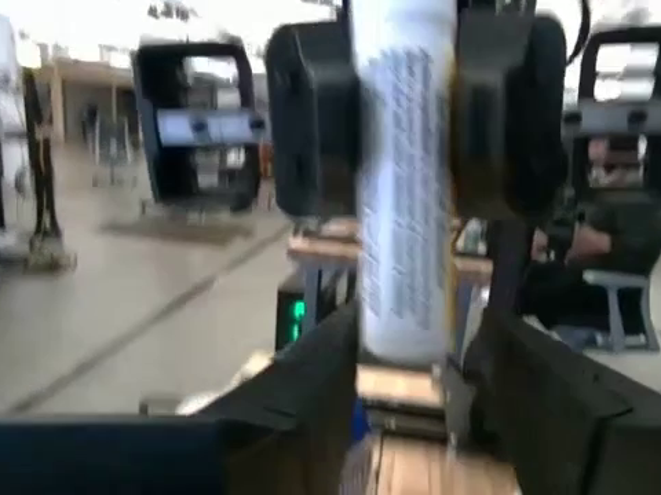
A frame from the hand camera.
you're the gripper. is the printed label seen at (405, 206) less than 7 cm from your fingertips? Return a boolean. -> True
